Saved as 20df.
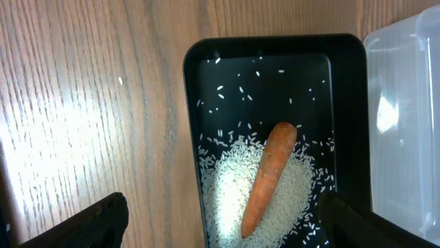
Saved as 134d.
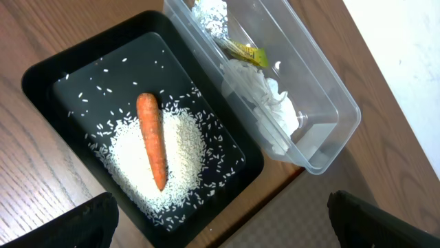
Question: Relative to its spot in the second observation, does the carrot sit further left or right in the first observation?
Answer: right

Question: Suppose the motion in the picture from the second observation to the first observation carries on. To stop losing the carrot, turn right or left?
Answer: right

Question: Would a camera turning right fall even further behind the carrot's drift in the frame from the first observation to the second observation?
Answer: yes

